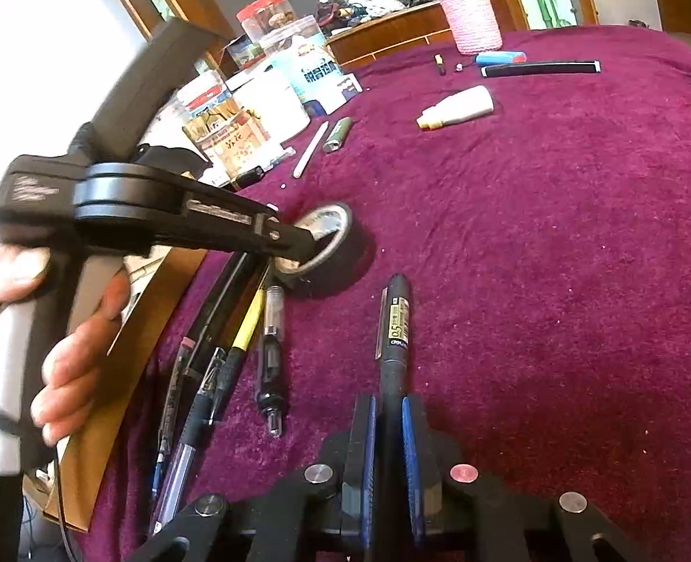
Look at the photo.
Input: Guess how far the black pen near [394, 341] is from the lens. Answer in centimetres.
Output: ~14.5 centimetres
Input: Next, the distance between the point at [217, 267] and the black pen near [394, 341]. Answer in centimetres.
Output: ~21.7 centimetres
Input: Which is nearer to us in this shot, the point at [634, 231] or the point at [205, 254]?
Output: the point at [634, 231]
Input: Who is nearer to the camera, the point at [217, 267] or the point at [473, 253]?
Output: the point at [473, 253]
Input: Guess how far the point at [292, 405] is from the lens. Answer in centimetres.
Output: ~16.4 centimetres
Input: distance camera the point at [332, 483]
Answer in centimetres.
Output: ~7.3 centimetres
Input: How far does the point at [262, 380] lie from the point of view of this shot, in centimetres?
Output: ~16.9 centimetres
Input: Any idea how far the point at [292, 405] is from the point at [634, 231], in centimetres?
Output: ~19.4 centimetres
